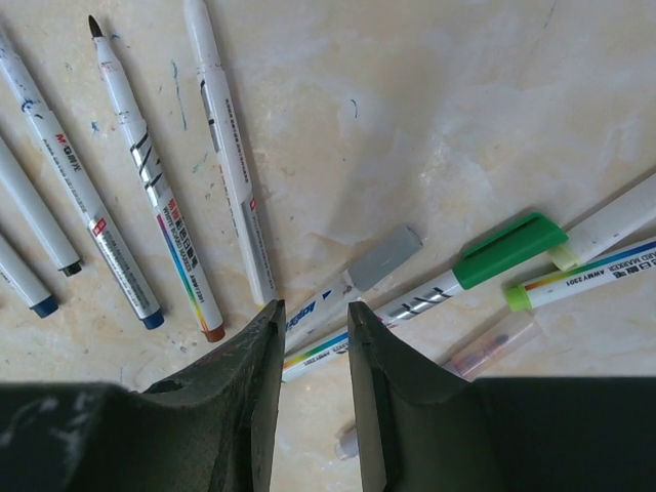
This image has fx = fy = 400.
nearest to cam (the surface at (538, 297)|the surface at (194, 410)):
surface at (194, 410)
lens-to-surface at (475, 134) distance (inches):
5.7
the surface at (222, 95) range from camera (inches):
5.6
